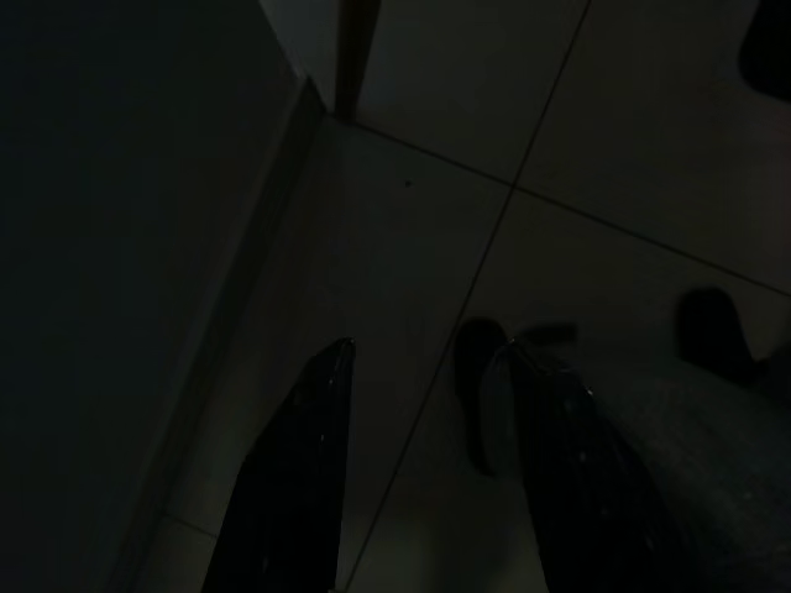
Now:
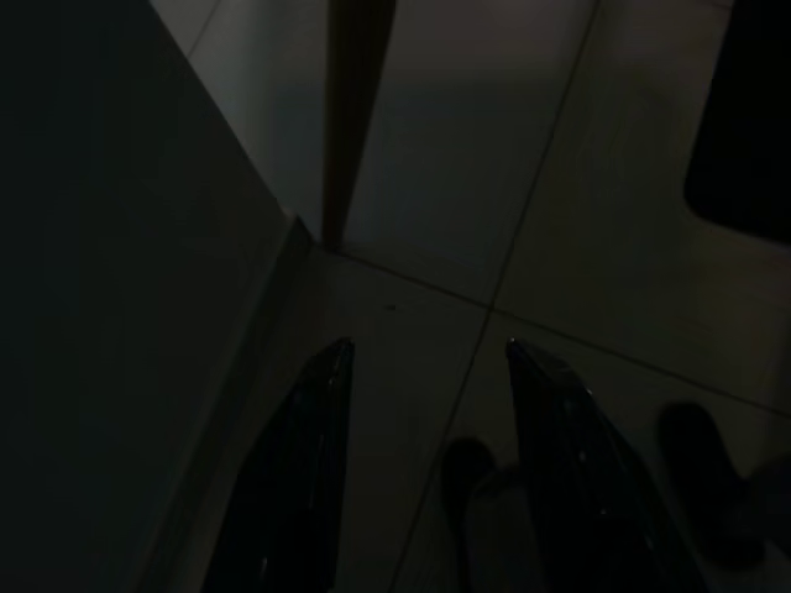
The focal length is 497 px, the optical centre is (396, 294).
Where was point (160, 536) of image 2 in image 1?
[181, 404]
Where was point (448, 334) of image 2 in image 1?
[467, 212]
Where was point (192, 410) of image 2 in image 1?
[205, 283]
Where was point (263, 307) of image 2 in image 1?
[274, 179]
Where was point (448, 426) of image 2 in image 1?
[463, 306]
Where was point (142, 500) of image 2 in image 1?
[162, 369]
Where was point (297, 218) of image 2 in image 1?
[308, 78]
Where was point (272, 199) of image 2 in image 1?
[280, 54]
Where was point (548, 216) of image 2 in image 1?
[581, 85]
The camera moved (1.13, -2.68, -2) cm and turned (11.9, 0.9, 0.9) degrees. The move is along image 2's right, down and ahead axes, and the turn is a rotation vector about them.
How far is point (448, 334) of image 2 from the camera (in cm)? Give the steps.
Match in image 1: (467, 212)
Lens distortion: small
With the camera's turn undone = (467, 212) rotated by (-11.9, -0.9, -0.9) degrees = (458, 315)
Disparity in y = 315 - 334 = -19 px
Pixels from centre = 315 - 294 = 21 px
Depth = (focal length * move down - pixels from centre * move ahead) / disparity = (497 * (-2.68) - 21 * (-2)) / (-19) = (-1331.96 - (-42)) / (-19) = -1289.96 / (-19) = 67.9 cm
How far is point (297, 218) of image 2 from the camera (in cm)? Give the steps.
Match in image 1: (308, 78)
Lens distortion: small
With the camera's turn undone = (308, 78) rotated by (-11.9, -0.9, -0.9) degrees = (303, 193)
Disparity in y = 193 - 218 = -25 px
Pixels from centre = 193 - 294 = -101 px
Depth = (focal length * move down - pixels from centre * move ahead) / disparity = (497 * (-2.68) - (-101) * (-2)) / (-25) = (-1331.96 - 202) / (-25) = -1533.96 / (-25) = 61.4 cm
